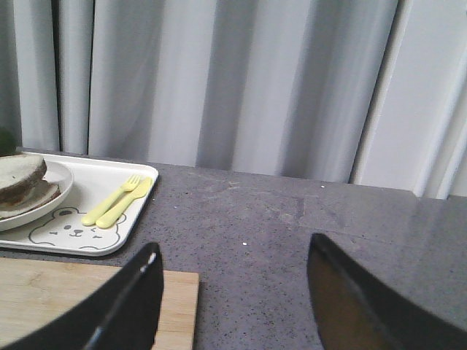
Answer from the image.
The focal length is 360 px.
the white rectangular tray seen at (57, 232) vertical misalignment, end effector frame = 7.2 in down
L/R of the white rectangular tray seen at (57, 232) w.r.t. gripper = Left
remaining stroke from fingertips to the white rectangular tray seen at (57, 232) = 12.7 in
